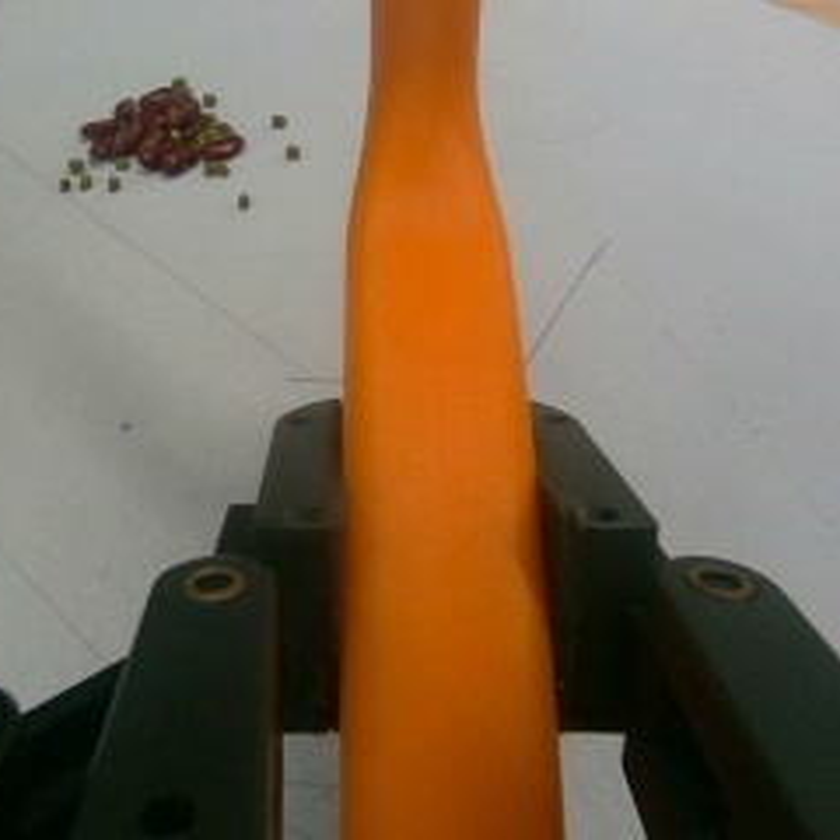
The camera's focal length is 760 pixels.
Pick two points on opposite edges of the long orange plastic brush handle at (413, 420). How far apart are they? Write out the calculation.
Real size ~ 2.2 cm
Endpoints: (348, 420), (526, 420)
Apparent size = 526 - 348 = 178 px
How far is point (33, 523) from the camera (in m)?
0.20
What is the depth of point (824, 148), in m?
0.29
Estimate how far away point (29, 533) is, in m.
0.19
